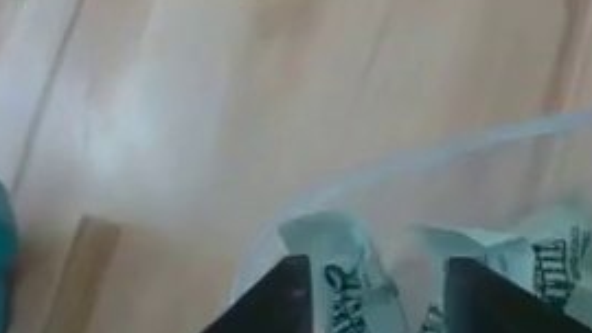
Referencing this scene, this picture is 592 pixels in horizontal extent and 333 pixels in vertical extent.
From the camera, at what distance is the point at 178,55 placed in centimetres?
27.0

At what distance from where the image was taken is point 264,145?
23.8 cm

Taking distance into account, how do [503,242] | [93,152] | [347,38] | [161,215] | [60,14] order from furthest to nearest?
[60,14]
[93,152]
[161,215]
[347,38]
[503,242]

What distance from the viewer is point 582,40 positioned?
19.0 centimetres

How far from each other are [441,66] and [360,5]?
3.9 centimetres

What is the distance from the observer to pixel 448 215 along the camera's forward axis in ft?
0.647

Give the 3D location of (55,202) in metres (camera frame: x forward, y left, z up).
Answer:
(0.286, 0.096, -0.014)

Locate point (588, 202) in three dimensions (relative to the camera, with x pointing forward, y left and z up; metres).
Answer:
(0.177, -0.074, -0.009)

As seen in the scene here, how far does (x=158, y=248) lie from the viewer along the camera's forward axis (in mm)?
251

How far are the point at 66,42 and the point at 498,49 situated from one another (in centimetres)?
19.0

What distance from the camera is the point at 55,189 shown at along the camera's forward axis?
28.8 cm

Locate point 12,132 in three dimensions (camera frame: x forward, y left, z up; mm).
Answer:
(312, 124, 15)

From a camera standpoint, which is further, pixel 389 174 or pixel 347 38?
pixel 347 38

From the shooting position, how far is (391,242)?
0.204 metres

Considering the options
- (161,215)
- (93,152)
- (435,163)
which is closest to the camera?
(435,163)

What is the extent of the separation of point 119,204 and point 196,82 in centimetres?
5.4

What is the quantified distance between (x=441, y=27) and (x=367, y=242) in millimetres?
79

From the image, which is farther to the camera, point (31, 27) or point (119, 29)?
point (31, 27)

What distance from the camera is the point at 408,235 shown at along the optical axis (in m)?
0.202

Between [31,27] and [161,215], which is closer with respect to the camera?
[161,215]

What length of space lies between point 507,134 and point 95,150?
0.162 metres

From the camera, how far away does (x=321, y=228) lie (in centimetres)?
17.0

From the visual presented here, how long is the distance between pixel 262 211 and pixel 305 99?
0.039 m
